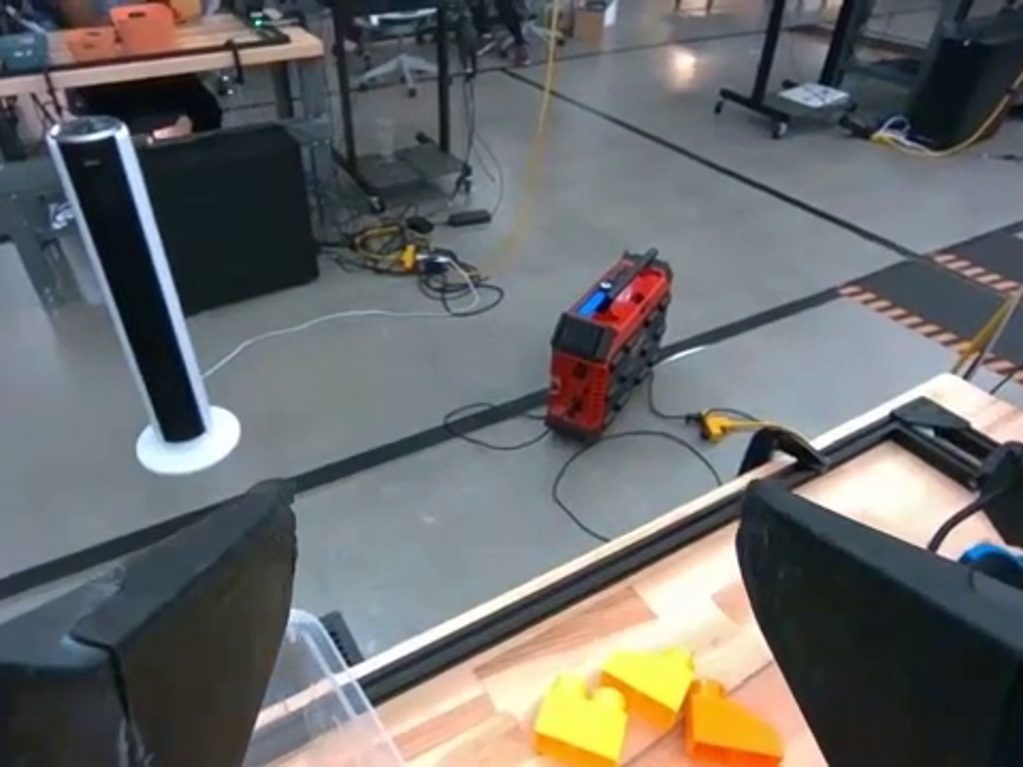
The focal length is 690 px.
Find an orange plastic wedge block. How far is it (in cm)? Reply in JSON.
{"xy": [582, 723], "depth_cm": 51.5}
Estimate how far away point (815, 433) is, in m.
2.065
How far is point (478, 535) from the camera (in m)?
1.779
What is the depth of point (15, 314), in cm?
268.3
